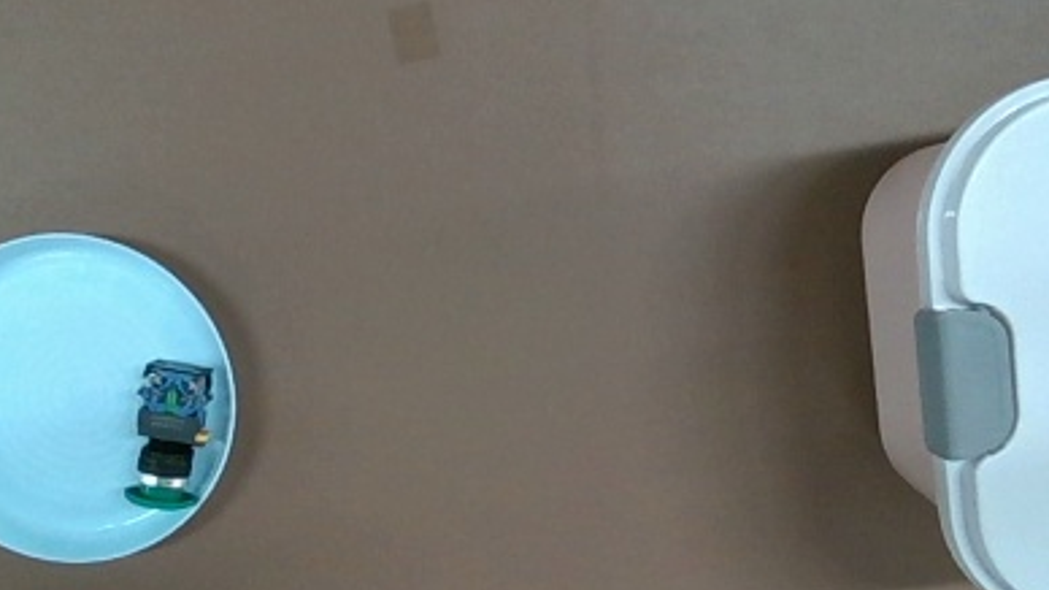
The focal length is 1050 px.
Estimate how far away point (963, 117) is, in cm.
57.0
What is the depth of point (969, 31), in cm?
56.4
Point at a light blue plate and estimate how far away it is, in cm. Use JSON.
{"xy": [33, 342], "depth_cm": 58.6}
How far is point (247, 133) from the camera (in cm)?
57.2
